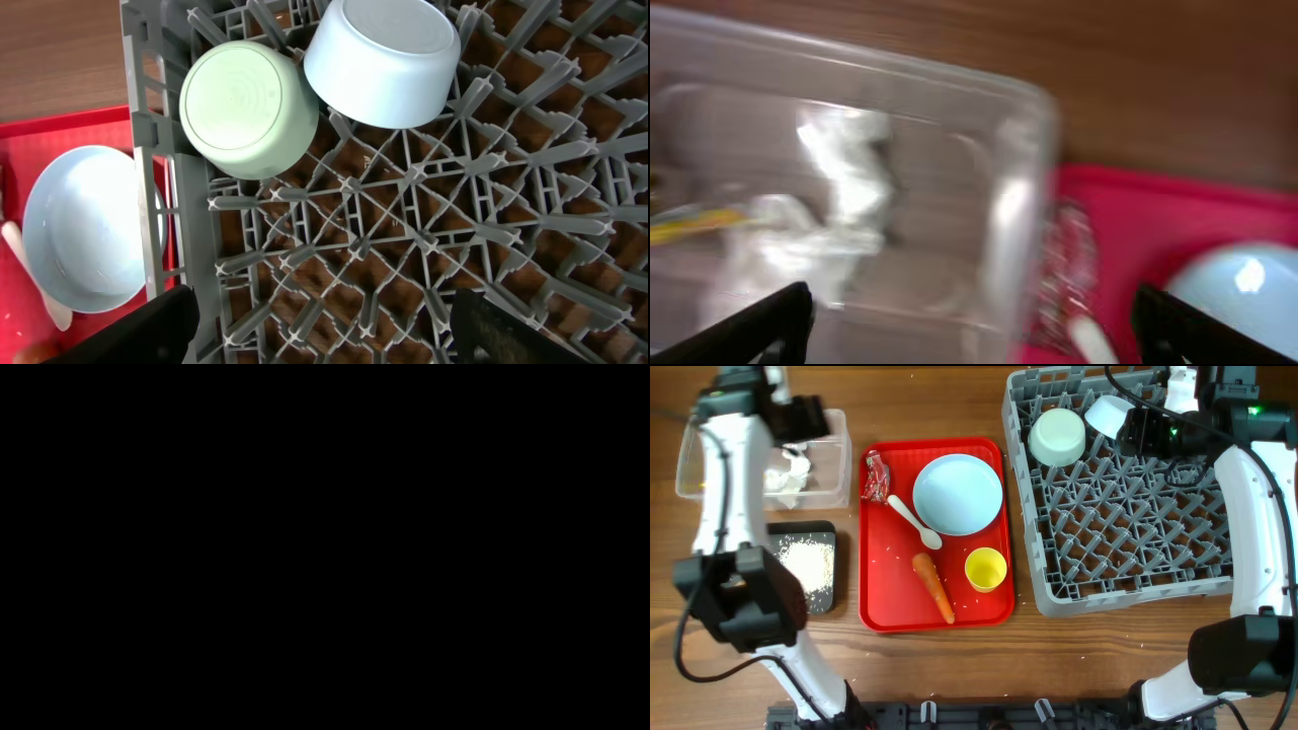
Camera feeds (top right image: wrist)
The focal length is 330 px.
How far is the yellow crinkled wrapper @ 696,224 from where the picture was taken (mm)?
Approx. 258 millimeters.

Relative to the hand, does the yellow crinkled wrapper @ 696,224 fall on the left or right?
Left.

